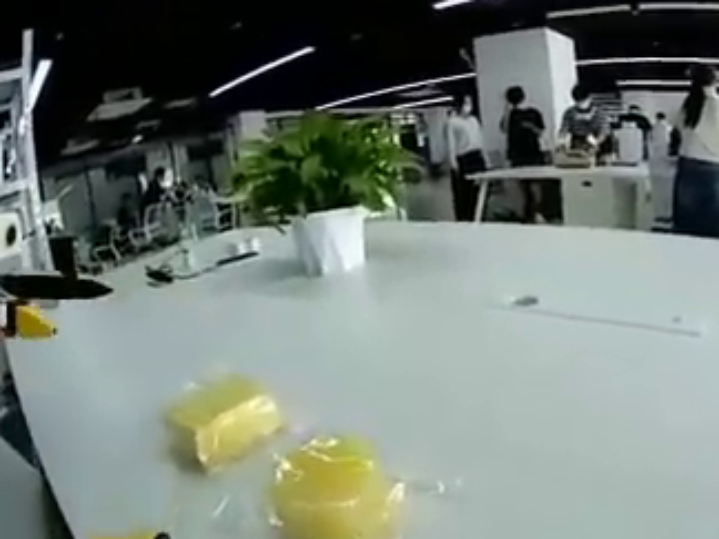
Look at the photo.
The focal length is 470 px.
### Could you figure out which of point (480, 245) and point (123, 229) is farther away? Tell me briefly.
Point (123, 229) is further.

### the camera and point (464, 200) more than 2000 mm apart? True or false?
True.

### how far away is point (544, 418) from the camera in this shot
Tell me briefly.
It's 349 mm away.

